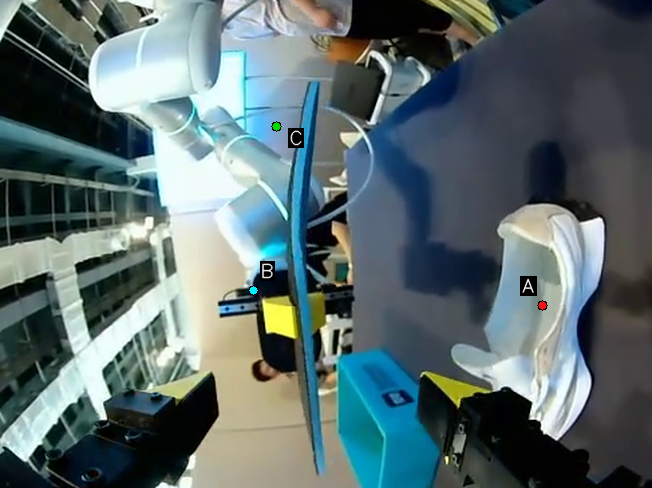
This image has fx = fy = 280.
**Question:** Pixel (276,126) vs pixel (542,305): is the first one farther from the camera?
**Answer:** Yes.

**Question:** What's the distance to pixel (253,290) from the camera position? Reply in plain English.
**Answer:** Seen from the camera, pixel (253,290) lies at a depth of 0.27 m.

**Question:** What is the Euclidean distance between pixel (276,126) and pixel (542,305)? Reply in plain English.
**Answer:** A straight line from pixel (276,126) to pixel (542,305) would be 2.00 m long.

